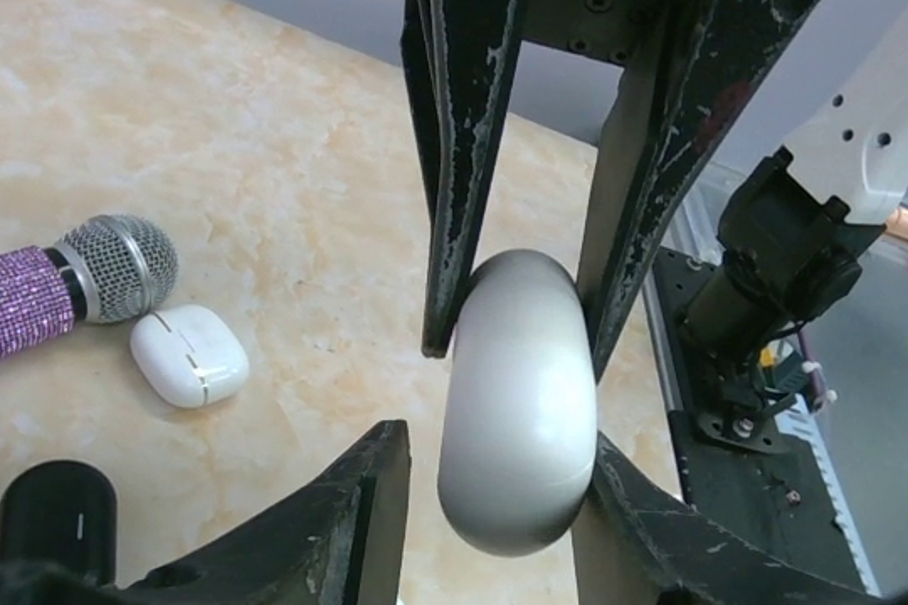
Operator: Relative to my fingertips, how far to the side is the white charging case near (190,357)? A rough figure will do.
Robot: Left 0.13 m.
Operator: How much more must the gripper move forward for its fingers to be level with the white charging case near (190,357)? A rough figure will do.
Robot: 0.13 m.
